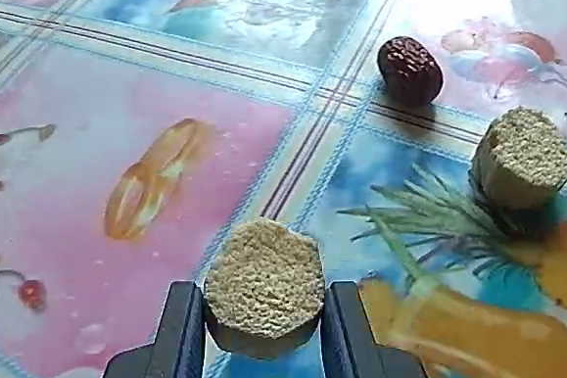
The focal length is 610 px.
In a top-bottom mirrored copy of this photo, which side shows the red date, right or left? right
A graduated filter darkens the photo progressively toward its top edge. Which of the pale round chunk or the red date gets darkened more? the red date
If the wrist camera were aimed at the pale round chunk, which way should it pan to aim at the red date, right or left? right
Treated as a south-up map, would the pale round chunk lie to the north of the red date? yes
